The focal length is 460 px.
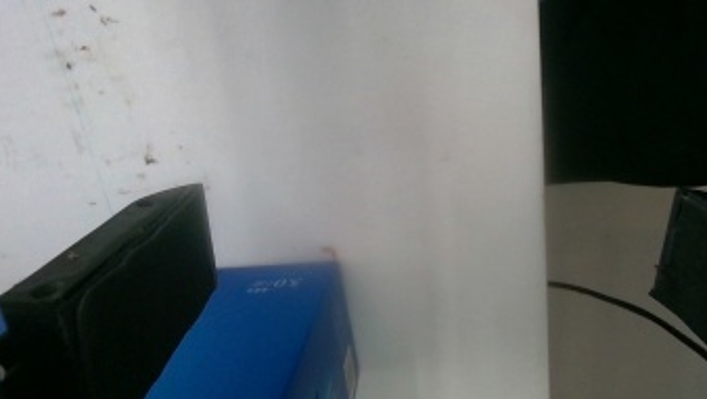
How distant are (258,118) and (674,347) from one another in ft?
4.048

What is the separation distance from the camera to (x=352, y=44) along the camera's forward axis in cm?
27.1

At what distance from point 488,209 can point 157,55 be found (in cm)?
23.2

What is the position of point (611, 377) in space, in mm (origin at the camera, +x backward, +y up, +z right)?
(-1122, -456, 662)

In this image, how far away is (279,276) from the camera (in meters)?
0.311

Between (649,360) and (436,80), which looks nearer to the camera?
(436,80)

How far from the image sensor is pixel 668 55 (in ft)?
1.138

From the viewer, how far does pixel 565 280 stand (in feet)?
3.392

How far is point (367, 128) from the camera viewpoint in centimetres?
28.6

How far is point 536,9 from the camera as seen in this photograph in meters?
0.249

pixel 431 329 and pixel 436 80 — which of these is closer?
pixel 436 80

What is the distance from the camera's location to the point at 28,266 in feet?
1.189

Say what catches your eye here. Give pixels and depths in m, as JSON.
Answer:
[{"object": "box", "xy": [249, 351], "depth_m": 0.242}]

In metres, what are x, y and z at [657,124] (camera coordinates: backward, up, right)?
(-0.366, 0.065, 0.261)

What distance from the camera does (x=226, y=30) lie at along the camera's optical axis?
0.279m

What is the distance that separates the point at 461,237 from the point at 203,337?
0.168 m

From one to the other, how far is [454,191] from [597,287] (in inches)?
36.20

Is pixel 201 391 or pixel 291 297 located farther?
pixel 291 297
